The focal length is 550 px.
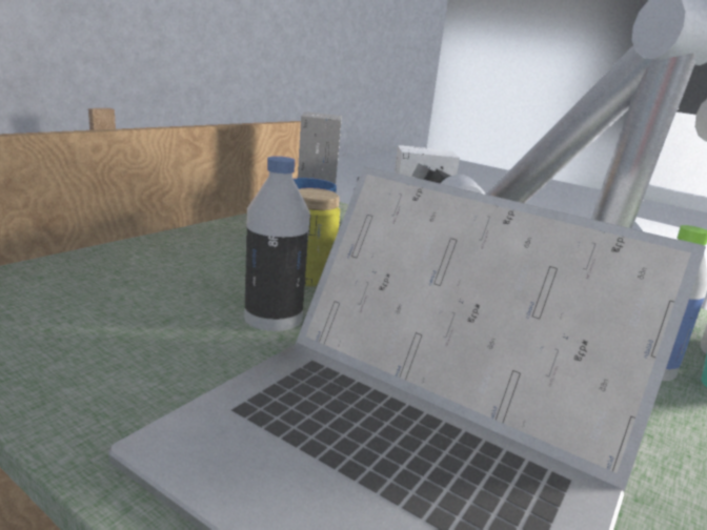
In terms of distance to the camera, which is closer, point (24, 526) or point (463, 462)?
point (463, 462)

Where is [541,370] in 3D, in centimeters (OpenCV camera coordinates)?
(16.4, 9.2, 47.6)

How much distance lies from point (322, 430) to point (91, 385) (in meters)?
0.223

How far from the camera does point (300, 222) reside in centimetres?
60.6

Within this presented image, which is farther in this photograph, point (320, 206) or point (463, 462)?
point (320, 206)

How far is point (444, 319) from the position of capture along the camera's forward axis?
0.527 m

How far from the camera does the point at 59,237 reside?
83.1cm

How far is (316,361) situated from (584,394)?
0.840 ft

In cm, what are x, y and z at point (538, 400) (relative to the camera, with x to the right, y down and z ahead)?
(16.0, 11.7, 47.2)

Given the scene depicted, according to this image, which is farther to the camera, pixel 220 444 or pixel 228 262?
pixel 228 262

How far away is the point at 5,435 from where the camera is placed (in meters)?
0.443

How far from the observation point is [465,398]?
501 mm

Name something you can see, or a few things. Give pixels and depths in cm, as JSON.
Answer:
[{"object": "laptop", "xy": [439, 376], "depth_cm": 51.7}, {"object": "bottle", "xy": [276, 250], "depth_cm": 60.5}]

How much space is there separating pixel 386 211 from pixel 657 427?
34.3 centimetres

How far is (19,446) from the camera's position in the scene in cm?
43.4

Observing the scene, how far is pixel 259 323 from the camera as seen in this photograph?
64.0cm

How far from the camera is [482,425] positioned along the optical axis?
0.489 metres

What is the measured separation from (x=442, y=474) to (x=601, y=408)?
0.472ft
